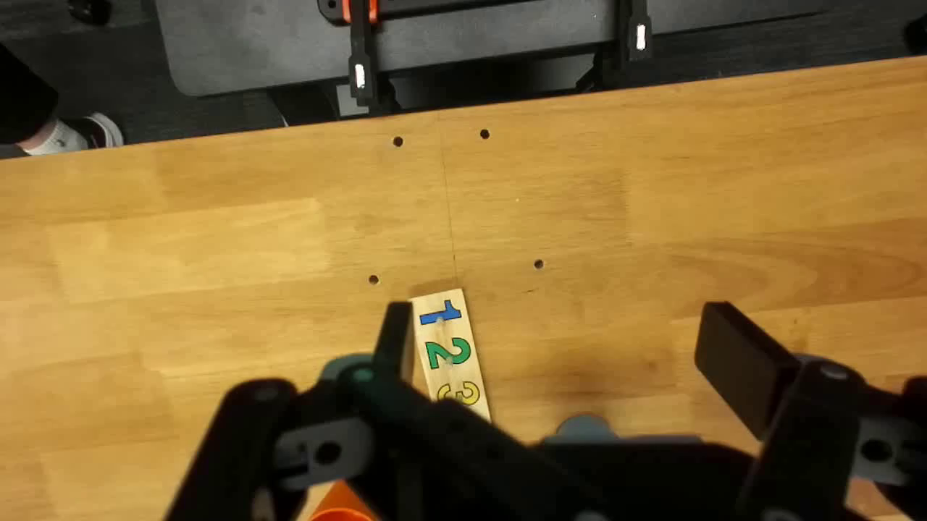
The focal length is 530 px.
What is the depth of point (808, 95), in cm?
47.3
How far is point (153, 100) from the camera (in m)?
1.315
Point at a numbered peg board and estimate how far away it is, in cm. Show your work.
Position in the image: (445, 346)
Endpoints: (421, 365), (476, 353)
Span in pixels = √((476 - 421)² + (365 - 353)²) = 56 px
Physical span ≈ 5.5 cm
Distance from the camera = focal length × physical span / span in pixels = 530 × 5.5 / 56 = 52.1 cm
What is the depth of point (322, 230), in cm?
50.7
